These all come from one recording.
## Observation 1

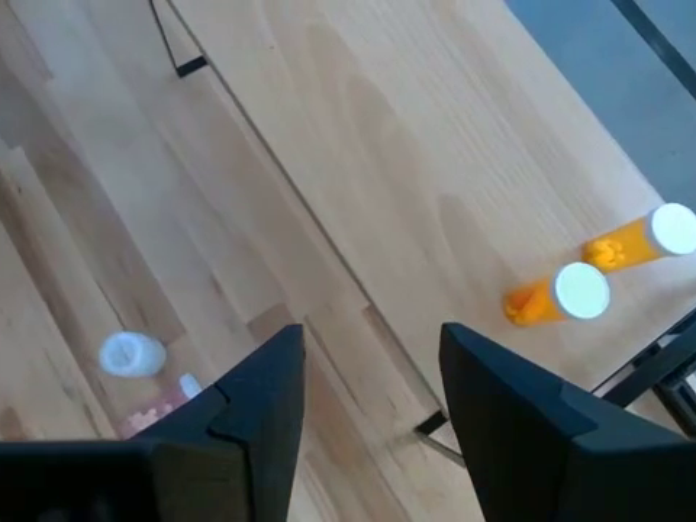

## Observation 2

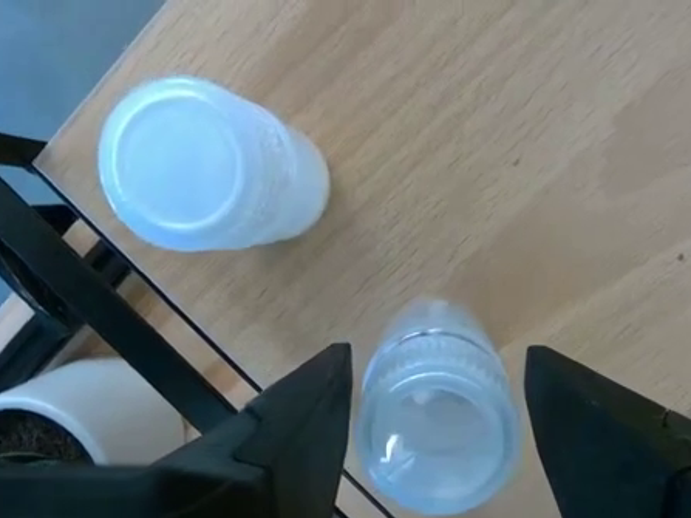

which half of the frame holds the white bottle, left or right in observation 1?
left
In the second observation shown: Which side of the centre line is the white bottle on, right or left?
left
